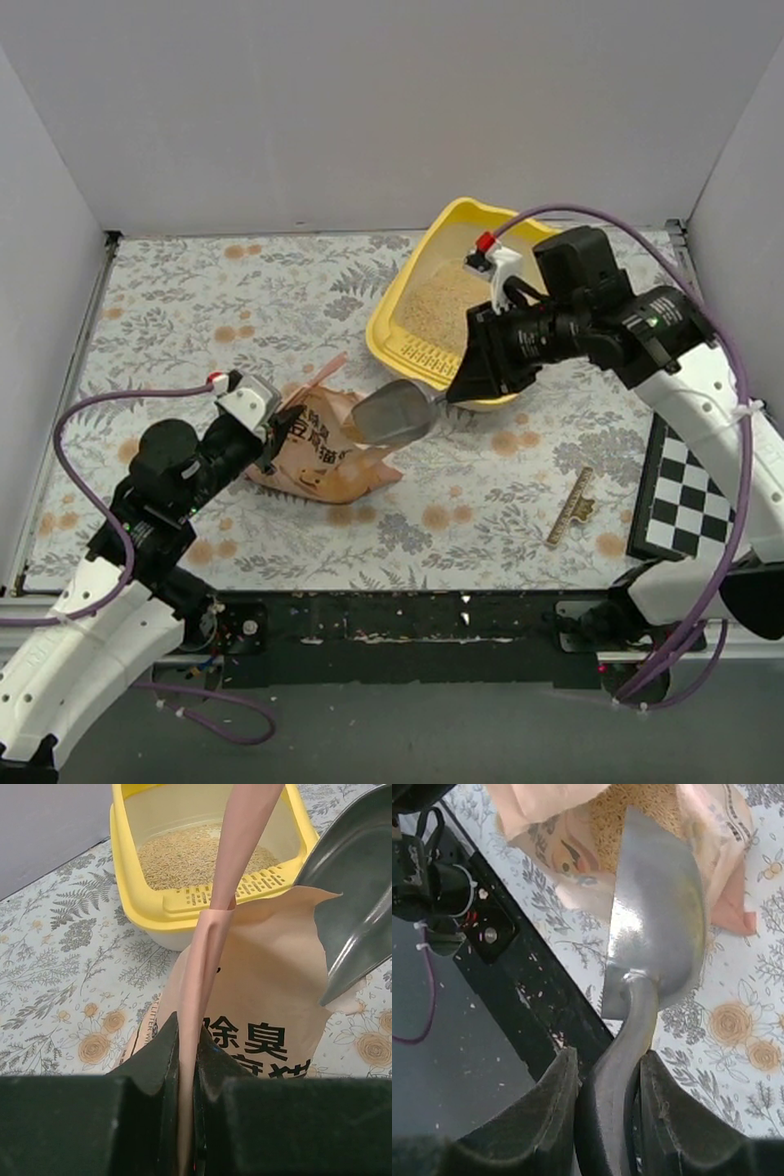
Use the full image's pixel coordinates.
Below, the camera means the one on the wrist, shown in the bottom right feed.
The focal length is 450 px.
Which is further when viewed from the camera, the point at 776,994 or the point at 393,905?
the point at 393,905

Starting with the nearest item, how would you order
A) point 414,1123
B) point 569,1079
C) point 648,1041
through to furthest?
point 569,1079 → point 648,1041 → point 414,1123

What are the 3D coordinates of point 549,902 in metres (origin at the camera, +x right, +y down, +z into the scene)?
(-0.043, -0.089, 0.525)

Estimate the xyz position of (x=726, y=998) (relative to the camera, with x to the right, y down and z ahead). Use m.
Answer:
(0.131, 0.018, 0.415)

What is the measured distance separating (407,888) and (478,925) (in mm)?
121

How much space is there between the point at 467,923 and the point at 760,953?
0.370 meters

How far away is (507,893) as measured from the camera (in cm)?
56.1

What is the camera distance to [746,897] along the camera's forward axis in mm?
403

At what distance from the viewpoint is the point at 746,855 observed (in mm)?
402

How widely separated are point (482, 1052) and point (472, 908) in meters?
0.186

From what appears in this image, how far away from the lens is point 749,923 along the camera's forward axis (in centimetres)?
40.1

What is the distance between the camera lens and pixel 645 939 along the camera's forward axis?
166 mm

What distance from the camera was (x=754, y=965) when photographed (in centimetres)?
40.0

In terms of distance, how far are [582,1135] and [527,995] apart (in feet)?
1.447

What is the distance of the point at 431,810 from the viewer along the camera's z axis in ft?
2.039

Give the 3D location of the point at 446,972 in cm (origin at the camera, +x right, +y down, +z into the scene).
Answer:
(-19.4, -1.0, 62.8)

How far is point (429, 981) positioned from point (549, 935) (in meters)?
0.225

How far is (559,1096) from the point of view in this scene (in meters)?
0.100

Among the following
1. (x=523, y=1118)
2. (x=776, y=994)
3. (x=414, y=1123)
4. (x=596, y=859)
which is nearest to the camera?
(x=523, y=1118)

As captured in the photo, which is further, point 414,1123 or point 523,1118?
point 414,1123

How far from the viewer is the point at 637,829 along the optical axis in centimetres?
18.2

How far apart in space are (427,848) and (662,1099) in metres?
0.606
